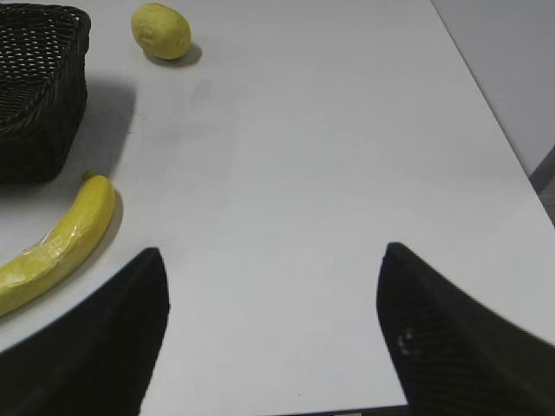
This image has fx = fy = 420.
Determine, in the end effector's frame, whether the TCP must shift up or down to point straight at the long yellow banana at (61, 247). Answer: Down.
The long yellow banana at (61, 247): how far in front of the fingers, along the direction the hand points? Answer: Approx. 20.6 centimeters.
